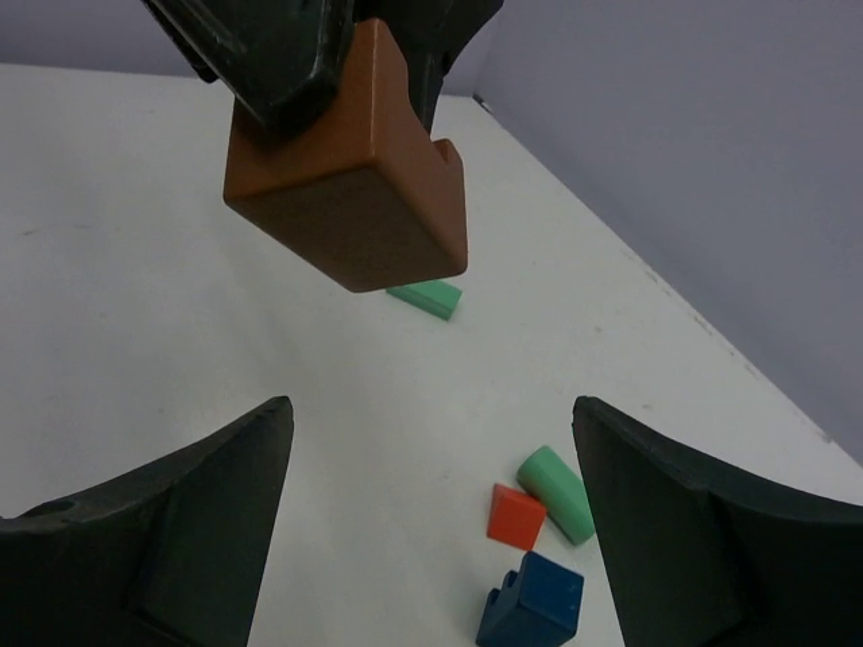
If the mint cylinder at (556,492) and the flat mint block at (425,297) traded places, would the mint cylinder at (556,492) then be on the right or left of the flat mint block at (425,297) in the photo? left
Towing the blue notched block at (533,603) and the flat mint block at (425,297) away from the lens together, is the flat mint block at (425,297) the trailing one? no
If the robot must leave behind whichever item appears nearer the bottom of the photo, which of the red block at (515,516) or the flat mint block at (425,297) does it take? the flat mint block
